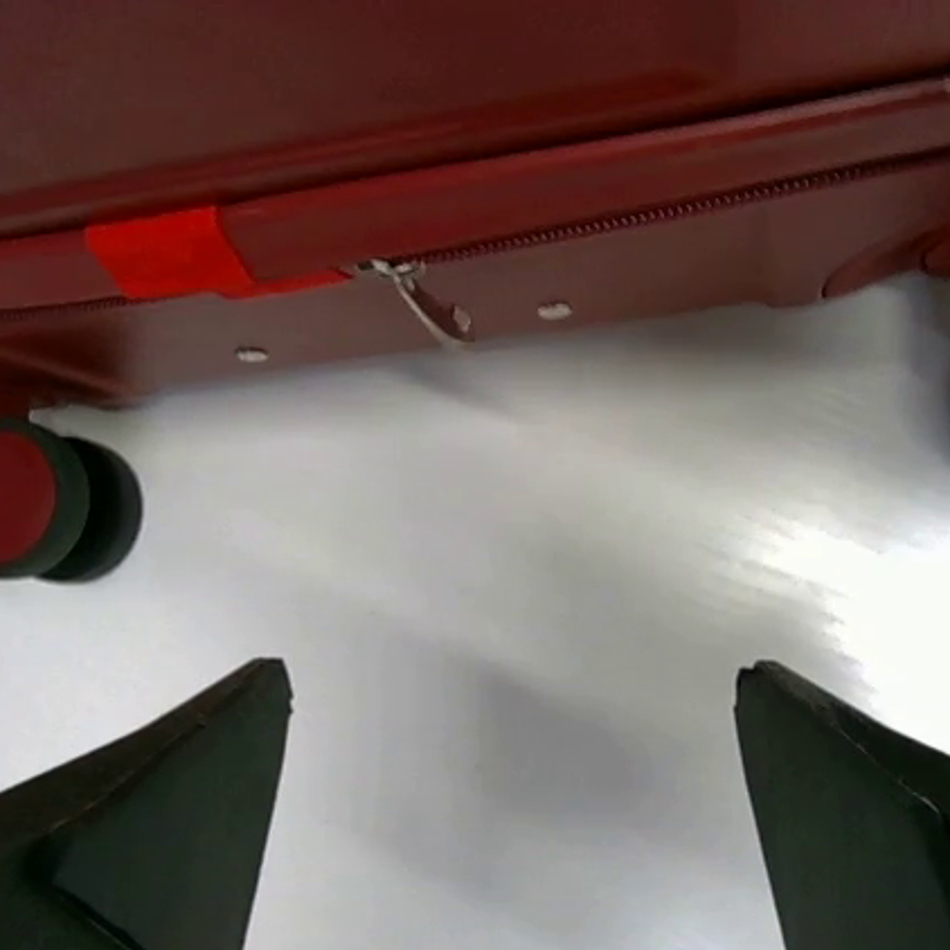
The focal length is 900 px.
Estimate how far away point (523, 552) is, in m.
0.290
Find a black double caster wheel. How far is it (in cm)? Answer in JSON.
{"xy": [23, 500], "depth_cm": 30.3}
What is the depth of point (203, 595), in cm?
32.0
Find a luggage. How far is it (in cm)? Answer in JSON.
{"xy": [88, 203], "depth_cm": 16.6}
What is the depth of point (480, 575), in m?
0.293
